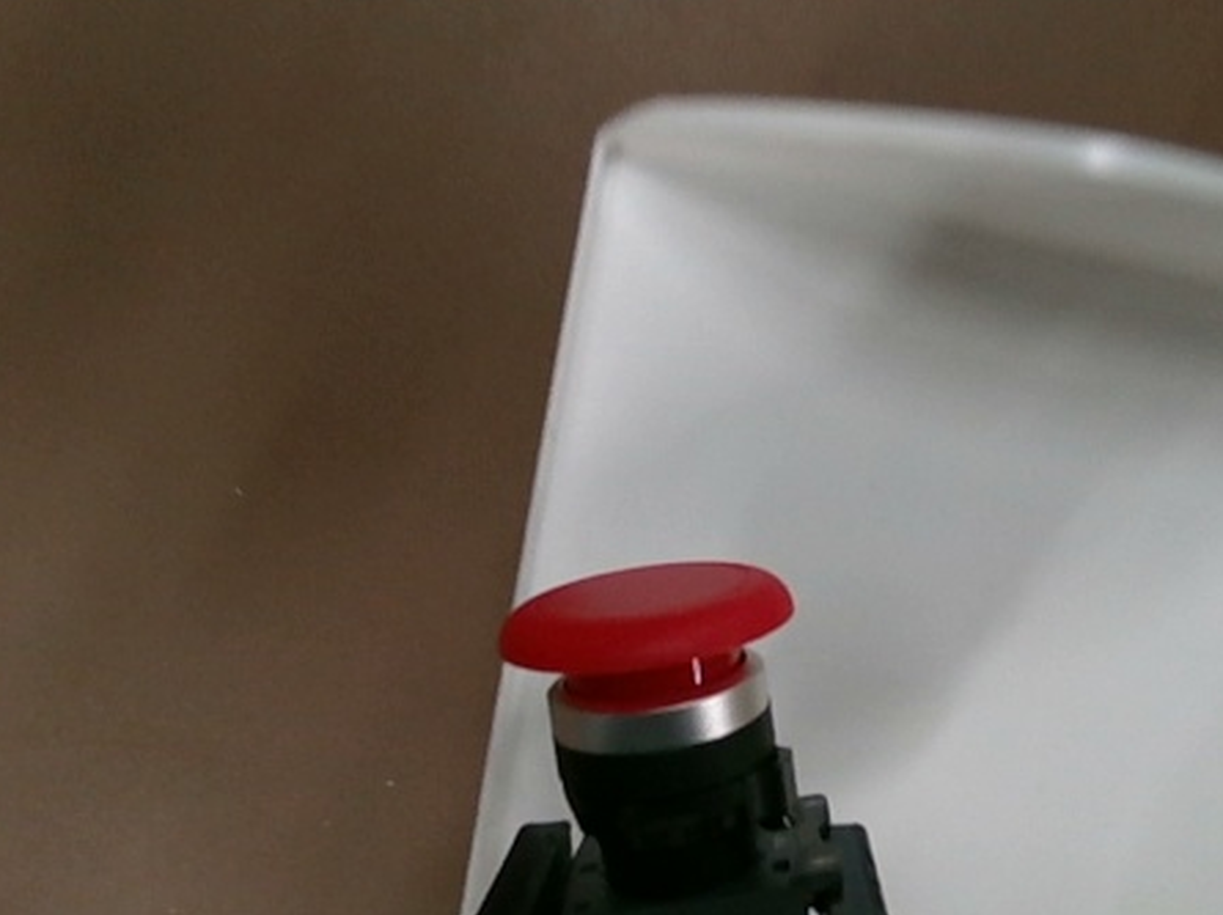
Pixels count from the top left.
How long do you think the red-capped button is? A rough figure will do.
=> 4 cm.
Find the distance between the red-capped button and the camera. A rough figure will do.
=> 13 cm.
